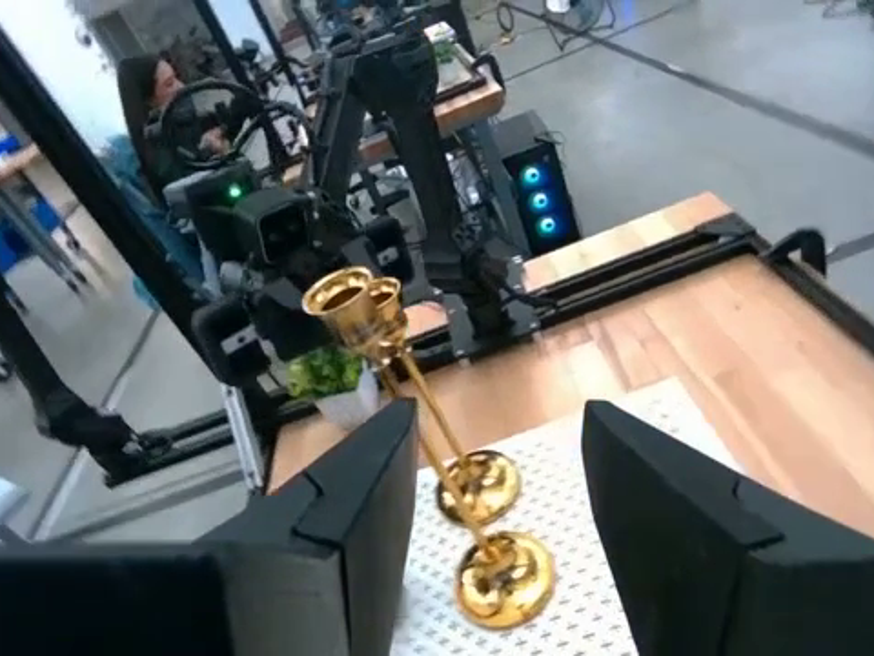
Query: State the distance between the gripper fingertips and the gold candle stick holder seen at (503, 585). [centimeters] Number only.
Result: 30.4
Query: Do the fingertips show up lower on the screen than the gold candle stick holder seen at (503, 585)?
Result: no
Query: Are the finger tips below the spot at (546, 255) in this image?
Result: yes
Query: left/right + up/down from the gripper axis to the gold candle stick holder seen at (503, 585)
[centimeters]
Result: right by 2.2; down by 23.0
